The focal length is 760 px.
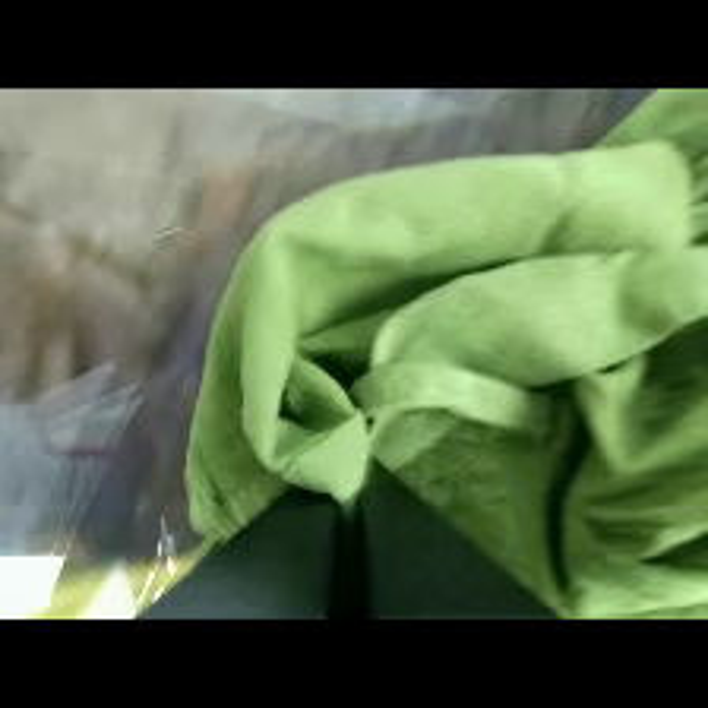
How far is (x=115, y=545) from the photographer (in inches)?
7.55

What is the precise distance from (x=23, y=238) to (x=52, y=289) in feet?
0.040

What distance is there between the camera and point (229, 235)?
0.577 feet

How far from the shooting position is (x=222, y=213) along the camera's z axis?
17.3cm

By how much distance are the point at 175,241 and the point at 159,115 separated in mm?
27

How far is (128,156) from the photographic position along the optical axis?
6.30 inches

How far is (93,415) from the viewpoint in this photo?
177mm

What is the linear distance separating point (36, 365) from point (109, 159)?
1.87 inches

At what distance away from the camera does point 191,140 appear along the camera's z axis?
0.540 ft

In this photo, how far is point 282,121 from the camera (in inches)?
6.79

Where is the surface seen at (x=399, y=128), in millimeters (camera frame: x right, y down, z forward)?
(17, -58, 185)

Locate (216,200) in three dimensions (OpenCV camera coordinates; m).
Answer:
(-0.026, -0.037, 0.172)

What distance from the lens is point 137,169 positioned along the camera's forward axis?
16.2 cm

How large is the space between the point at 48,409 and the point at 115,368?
1.7cm

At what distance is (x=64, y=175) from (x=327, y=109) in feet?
0.200

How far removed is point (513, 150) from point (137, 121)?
99mm

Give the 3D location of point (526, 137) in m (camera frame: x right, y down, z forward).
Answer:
(0.052, -0.061, 0.202)

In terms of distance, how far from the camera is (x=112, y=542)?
19.1 centimetres
